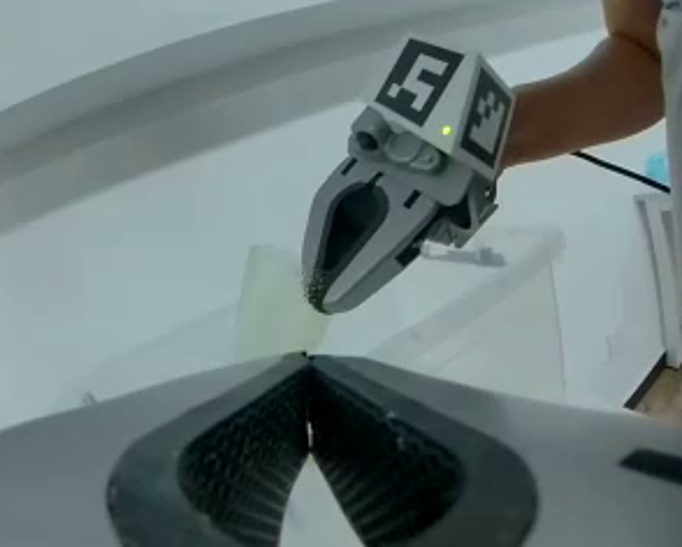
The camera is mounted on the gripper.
Is it pixel (x=576, y=52) or pixel (x=277, y=225) that's farther from the camera?
pixel (x=576, y=52)

Please report the distance between the lens and pixel (x=186, y=19).
32.6 cm

How far is pixel (x=59, y=12) located from pixel (x=186, y=19)?
17.2 cm

At what distance from the camera does pixel (x=179, y=348) appear?
54.1 cm

Which one is less deep in the scene, pixel (x=560, y=68) or pixel (x=488, y=133)?
pixel (x=488, y=133)

Report the point-to-point distance between pixel (x=488, y=133) and pixel (x=179, y=348).
53.1 cm

Please tell me the depth of pixel (x=59, y=12) as seen from the camera.
27.2 cm

What's the as-the-crow-flies distance from pixel (x=560, y=68) to pixel (x=277, y=225)?
72.3 cm

